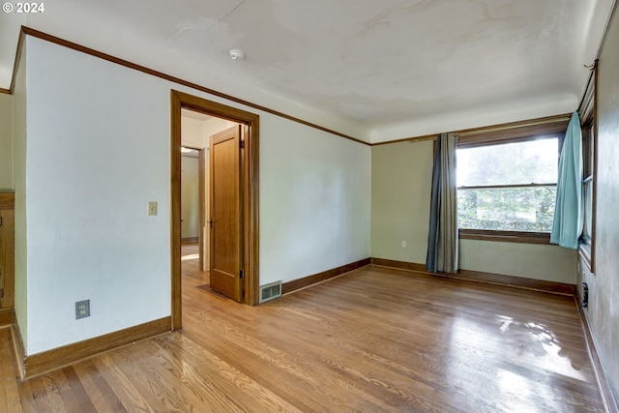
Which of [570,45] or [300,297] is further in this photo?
[300,297]

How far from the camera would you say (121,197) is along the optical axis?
2279 millimetres

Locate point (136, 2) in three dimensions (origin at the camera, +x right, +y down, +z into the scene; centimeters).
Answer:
(-115, -135, 192)

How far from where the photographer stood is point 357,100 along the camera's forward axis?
378cm

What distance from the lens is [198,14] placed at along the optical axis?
204 centimetres

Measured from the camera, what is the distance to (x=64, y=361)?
80.0 inches

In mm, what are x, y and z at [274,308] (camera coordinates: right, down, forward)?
(-394, 1134, 3232)

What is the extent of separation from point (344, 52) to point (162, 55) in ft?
5.19

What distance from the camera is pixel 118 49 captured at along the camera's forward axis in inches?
88.8

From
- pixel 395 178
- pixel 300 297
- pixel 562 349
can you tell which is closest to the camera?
pixel 562 349

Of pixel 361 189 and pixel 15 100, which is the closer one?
pixel 15 100

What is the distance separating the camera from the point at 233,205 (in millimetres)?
3469

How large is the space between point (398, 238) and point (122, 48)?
14.8ft

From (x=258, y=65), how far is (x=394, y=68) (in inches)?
52.1

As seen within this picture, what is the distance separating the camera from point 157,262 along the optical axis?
2479mm

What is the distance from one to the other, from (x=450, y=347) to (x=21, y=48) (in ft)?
12.8

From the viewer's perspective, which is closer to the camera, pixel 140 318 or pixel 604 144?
pixel 604 144

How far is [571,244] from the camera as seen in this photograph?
3.21 meters

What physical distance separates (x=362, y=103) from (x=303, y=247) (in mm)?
2108

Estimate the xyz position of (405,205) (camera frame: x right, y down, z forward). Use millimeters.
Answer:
(1657, -17, 4984)

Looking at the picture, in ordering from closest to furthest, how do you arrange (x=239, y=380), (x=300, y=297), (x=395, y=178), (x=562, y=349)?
(x=239, y=380)
(x=562, y=349)
(x=300, y=297)
(x=395, y=178)

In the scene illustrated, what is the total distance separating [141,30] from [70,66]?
1.88 feet

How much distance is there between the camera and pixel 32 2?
6.12 ft
